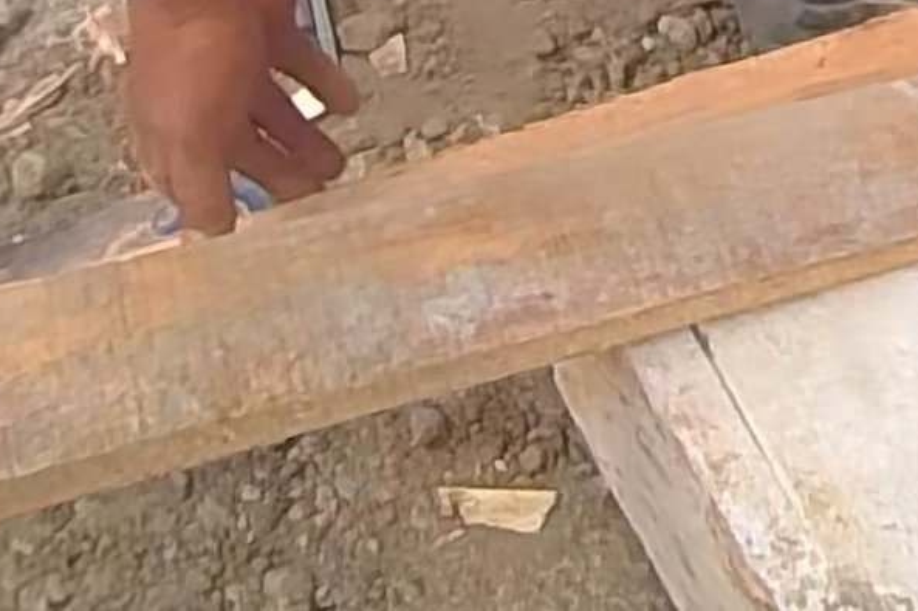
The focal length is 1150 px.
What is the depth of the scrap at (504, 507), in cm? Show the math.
Edges: (438, 500), (555, 504)
Real size ≈ 5.6 cm
Apparent size = √((555 - 438)² + (504 - 500)²) = 117 px
Depth = focal length × real size / apparent size = 1150 × 5.6 / 117 = 55.0 cm
